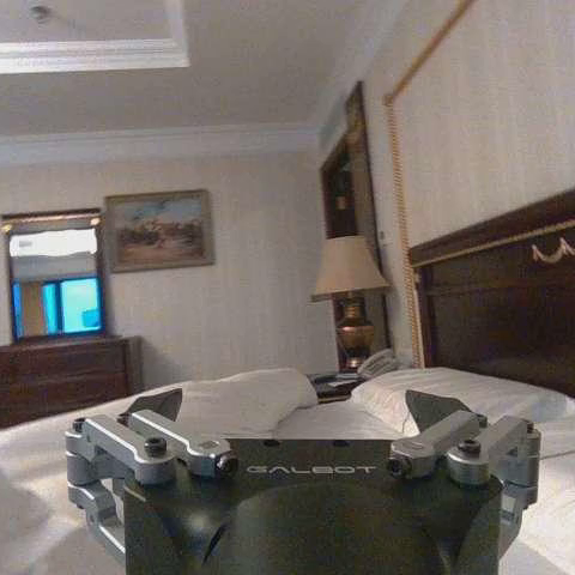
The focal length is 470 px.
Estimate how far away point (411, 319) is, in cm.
227.6
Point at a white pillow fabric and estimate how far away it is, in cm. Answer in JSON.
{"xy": [495, 398], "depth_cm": 121.9}
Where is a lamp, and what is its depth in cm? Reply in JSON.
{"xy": [347, 274], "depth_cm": 238.8}
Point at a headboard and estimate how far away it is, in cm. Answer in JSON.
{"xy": [569, 324], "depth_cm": 121.3}
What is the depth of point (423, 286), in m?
2.01
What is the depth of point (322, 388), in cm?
210.2
